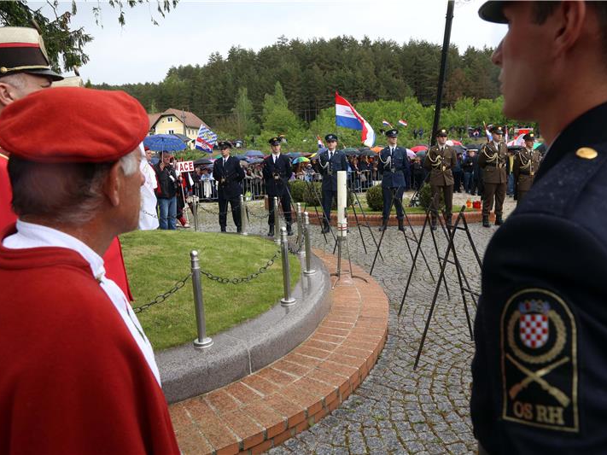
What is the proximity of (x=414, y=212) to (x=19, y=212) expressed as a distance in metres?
12.2

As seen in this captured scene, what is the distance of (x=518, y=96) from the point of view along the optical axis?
3.39 ft

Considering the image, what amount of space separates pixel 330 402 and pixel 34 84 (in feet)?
9.80

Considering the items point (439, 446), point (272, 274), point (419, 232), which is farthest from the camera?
point (419, 232)

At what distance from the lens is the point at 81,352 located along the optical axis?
1.02 m

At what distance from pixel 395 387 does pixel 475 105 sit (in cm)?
7503

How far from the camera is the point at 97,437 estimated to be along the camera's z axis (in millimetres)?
1043

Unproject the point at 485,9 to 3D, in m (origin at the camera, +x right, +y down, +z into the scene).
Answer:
(0.45, -0.54, 1.10)

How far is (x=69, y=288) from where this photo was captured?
106cm

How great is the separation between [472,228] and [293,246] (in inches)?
222

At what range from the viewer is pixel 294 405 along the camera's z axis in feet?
10.9

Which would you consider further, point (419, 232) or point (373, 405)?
point (419, 232)

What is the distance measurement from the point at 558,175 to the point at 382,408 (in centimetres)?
314

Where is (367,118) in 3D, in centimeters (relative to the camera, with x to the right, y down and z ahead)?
(878, -1499, 6058)

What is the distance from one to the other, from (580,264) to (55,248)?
47.0 inches

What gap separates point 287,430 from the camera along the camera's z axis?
3212 mm

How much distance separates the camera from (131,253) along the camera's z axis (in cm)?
623

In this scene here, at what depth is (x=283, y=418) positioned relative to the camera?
3.18 meters

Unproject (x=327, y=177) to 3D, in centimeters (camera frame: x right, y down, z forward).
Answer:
(66, -136, 1212)

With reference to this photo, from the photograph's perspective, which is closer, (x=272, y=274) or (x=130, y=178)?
(x=130, y=178)

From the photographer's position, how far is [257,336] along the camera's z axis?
3.93 meters

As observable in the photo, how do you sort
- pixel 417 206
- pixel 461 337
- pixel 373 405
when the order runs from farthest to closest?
pixel 417 206 > pixel 461 337 > pixel 373 405

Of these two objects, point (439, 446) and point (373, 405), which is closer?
point (439, 446)
